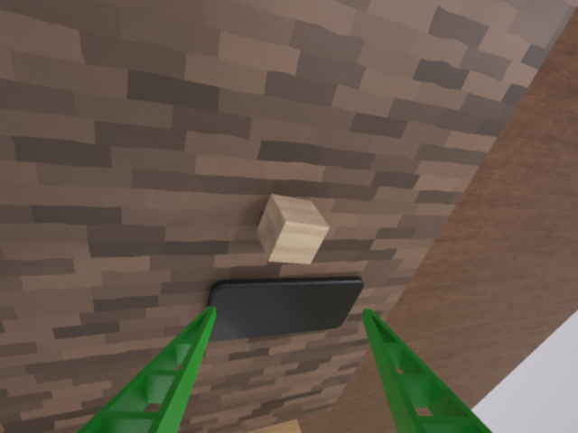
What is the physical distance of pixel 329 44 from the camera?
0.17 m

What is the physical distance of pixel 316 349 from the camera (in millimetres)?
349

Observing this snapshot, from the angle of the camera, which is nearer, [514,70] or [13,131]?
[13,131]

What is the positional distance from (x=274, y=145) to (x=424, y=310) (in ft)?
8.52

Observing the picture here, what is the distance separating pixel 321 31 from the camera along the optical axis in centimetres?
16.2

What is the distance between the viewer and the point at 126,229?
7.51 inches

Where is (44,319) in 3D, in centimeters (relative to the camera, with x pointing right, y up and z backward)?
(-16.3, -6.9, -21.0)

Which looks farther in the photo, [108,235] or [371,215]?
[371,215]

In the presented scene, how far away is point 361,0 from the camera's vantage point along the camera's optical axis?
0.523 ft

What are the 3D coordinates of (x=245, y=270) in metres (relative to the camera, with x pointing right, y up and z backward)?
(-0.034, -0.042, -0.243)

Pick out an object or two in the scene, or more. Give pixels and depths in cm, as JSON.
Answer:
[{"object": "block", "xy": [291, 230], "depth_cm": 19.1}, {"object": "phone", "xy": [280, 305], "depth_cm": 26.9}]

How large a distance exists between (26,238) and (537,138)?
7.131 feet

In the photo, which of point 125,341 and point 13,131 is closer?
point 13,131

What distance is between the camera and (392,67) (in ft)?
0.61

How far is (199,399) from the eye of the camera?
0.33 metres

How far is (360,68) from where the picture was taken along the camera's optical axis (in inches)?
7.07

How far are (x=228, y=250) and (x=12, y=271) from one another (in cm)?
12.5

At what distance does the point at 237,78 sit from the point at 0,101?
105 millimetres
